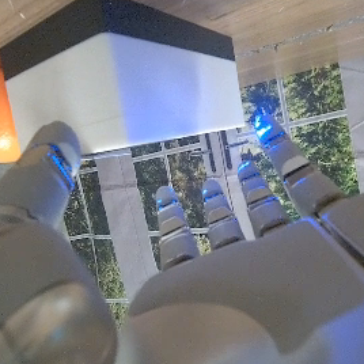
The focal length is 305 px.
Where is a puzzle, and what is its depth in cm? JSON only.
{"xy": [125, 72], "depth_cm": 18.0}
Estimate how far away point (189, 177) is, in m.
0.762
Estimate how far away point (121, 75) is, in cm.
17.6
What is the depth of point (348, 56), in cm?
52.6
